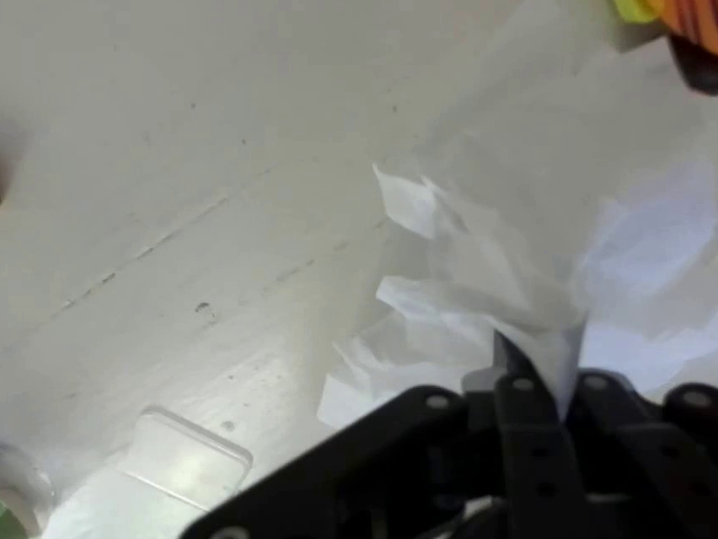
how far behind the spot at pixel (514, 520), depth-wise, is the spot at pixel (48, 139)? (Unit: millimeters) 155 millimetres
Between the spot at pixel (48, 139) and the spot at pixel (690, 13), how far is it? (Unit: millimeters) 215 millimetres
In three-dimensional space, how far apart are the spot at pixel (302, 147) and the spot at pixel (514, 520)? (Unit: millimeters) 171 millimetres
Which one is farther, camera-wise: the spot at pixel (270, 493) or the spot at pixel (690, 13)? the spot at pixel (690, 13)
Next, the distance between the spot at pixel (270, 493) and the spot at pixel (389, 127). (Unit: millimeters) 152 millimetres
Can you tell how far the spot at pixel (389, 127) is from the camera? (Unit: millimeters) 221 millimetres
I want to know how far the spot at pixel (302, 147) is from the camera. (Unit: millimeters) 227 millimetres
